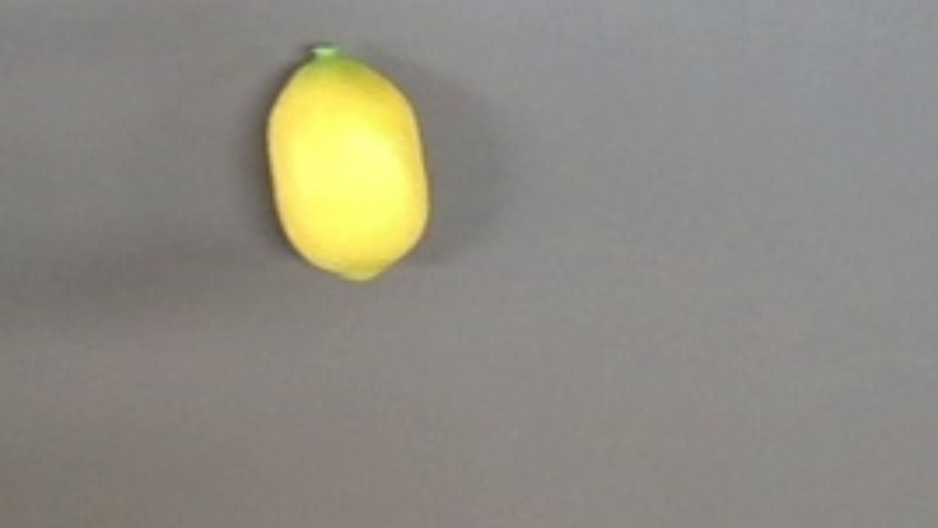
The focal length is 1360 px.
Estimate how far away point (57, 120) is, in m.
0.577
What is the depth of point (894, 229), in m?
0.575
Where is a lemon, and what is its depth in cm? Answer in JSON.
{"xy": [348, 180], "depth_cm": 51.2}
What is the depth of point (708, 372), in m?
0.595
